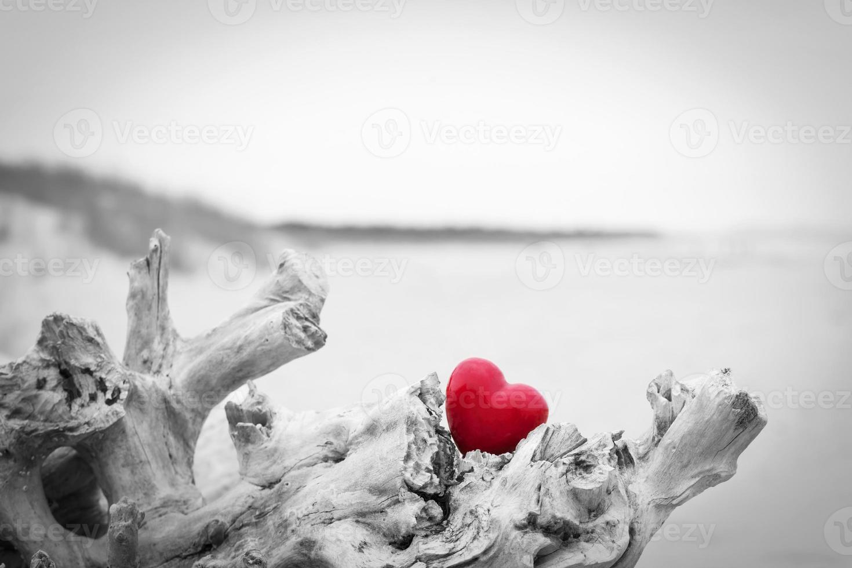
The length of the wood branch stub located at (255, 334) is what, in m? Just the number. 0.10
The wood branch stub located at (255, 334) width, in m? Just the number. 0.04
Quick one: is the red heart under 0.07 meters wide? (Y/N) Y
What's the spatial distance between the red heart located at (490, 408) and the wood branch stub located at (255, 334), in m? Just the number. 0.12
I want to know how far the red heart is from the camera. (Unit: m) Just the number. 0.52
